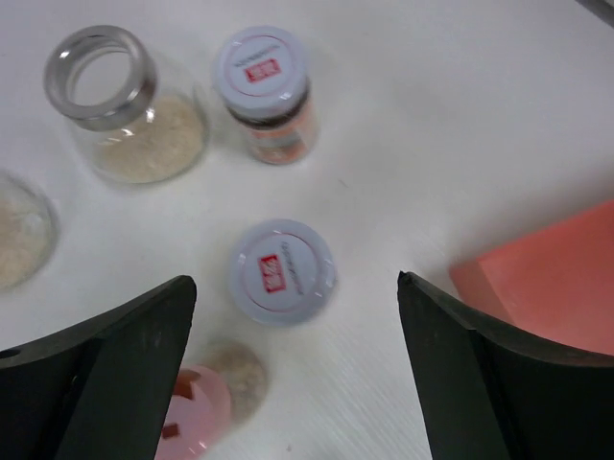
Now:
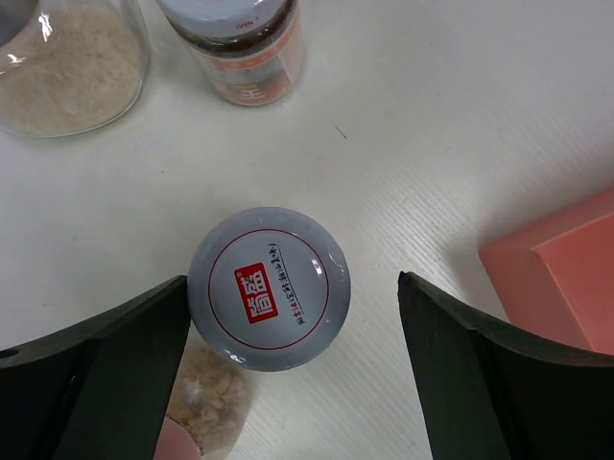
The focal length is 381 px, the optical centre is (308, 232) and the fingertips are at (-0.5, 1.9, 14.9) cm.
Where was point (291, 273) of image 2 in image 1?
[295, 261]
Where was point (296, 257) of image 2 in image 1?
[299, 251]
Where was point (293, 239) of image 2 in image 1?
[297, 239]
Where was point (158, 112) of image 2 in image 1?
[211, 167]
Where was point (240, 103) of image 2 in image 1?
[269, 161]
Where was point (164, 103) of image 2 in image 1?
[216, 161]
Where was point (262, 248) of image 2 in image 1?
[277, 245]
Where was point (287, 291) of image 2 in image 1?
[292, 274]
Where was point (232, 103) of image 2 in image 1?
[263, 162]
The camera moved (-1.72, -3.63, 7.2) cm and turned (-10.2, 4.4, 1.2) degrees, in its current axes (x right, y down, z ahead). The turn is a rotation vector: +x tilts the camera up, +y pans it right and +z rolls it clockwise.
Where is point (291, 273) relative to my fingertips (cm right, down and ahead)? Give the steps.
Same point in image 1: (295, 261)
Lens distortion: small
With the camera's turn undone = (295, 261) rotated by (10.2, -4.4, -1.2) degrees = (265, 194)
Parallax in y = 194 - 273 = -79 px
Pixels from centre = 194 - 232 = -38 px
Depth = (focal length × move down - pixels from centre × move ahead) / parallax = (381 × (-3.63) - (-38) × 7.2) / (-79) = (-1383.03 - (-273.6)) / (-79) = -1109.43 / (-79) = 14.0 cm
Right of the camera = (x - centre x) × depth / focal length = (291 - 308) × 14.0 / 381 = -0.6 cm
Down from the camera = (y - centre y) × depth / focal length = (273 - 232) × 14.0 / 381 = 1.5 cm
Offset = (right, down, depth) - fingertips = (-0.6, 1.5, 14.0) - (-0.5, 1.9, 14.9) = (-0.1, -0.4, -0.9) cm
Would closing now pinch that exact spot? yes
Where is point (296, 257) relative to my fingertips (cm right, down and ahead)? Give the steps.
Same point in image 1: (299, 251)
Lens distortion: small
With the camera's turn undone = (299, 251) rotated by (10.2, -4.4, -1.2) degrees = (269, 183)
Parallax in y = 183 - 257 = -74 px
Pixels from centre = 183 - 232 = -49 px
Depth = (focal length × move down - pixels from centre × move ahead) / parallax = (381 × (-3.63) - (-49) × 7.2) / (-74) = (-1383.03 - (-352.8)) / (-74) = -1030.23 / (-74) = 13.9 cm
Right of the camera = (x - centre x) × depth / focal length = (296 - 308) × 13.9 / 381 = -0.4 cm
Down from the camera = (y - centre y) × depth / focal length = (257 - 232) × 13.9 / 381 = 0.9 cm
Offset = (right, down, depth) - fingertips = (-0.4, 0.9, 13.9) - (-0.5, 1.9, 14.9) = (0.1, -1.0, -1.0) cm
Would closing now pinch that exact spot? maybe
